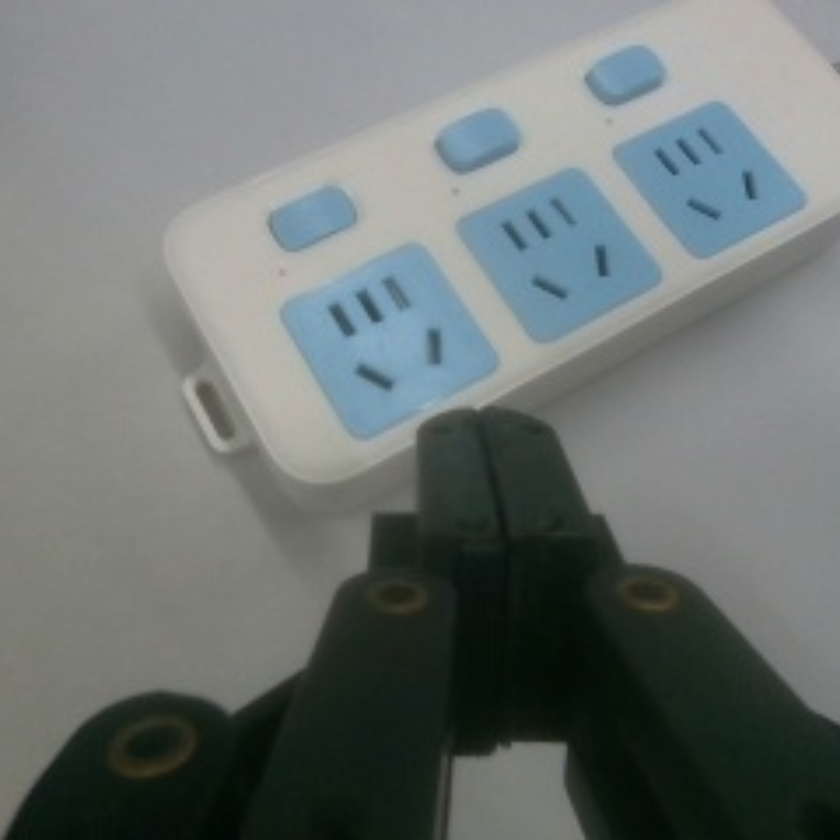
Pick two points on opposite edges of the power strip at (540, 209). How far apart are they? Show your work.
Actual span ≈ 17.7 cm
Opposite edges: (191, 400), (821, 57)
Apparent span = sqrt((821 - 191)^2 + (400 - 57)^2) = 717 px
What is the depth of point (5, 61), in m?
0.208
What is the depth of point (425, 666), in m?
0.063
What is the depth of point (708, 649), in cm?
6.5
